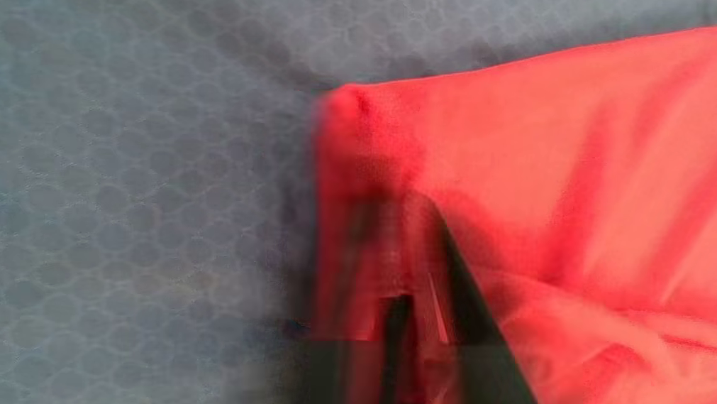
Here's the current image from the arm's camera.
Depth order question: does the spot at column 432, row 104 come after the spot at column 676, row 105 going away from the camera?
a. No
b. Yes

a

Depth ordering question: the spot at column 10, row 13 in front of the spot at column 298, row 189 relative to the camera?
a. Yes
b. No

a

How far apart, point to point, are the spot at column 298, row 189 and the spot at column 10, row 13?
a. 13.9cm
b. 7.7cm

b

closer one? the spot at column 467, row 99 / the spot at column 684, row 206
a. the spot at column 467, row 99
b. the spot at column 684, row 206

a

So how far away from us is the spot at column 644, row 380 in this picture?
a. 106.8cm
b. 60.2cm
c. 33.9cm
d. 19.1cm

d

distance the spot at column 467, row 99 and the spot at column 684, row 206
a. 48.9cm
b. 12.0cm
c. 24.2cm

b

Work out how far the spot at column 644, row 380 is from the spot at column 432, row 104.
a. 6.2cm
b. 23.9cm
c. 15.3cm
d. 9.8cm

c

